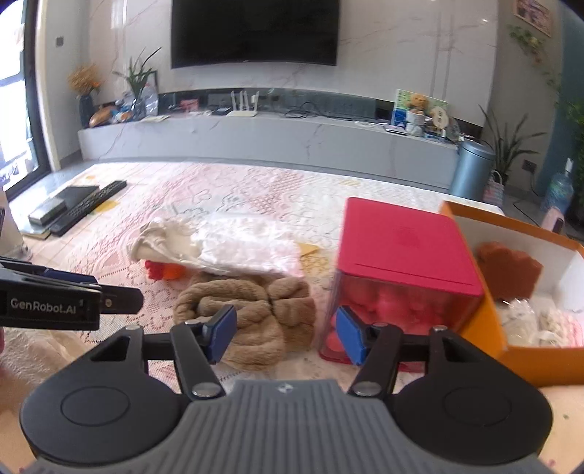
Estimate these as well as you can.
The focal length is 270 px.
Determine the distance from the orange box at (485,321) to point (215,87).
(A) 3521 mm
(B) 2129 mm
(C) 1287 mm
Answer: B
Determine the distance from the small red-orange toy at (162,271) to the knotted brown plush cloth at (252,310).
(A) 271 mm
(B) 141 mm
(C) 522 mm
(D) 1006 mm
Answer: B
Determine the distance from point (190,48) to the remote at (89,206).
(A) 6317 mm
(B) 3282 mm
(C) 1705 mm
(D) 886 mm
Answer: C
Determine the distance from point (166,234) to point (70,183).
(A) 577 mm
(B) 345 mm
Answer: A
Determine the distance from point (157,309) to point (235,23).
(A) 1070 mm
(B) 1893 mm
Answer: B
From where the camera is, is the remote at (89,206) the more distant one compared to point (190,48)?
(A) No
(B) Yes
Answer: A
